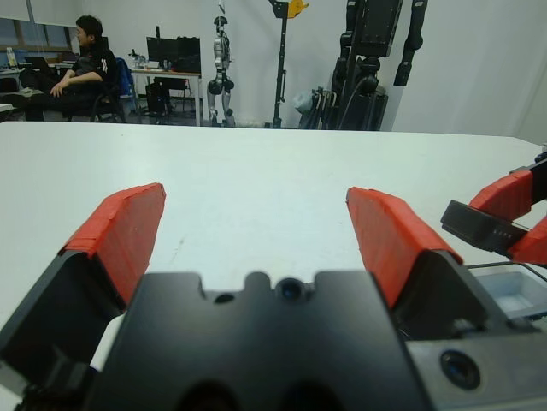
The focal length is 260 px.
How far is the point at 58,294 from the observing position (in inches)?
2.50

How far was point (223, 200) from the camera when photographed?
0.307 m

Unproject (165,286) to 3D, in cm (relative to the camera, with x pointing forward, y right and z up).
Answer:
(5.4, -1.9, -1.5)

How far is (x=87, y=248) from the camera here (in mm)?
71

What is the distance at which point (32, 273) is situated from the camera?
7.74 inches

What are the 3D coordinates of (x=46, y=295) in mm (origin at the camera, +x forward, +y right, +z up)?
(60, -50, -19)

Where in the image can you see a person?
(80, 64)

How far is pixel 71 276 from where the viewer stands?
6.8 centimetres

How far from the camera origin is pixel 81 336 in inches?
2.80

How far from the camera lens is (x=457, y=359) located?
1.77 inches

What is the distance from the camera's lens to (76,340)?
6.9cm
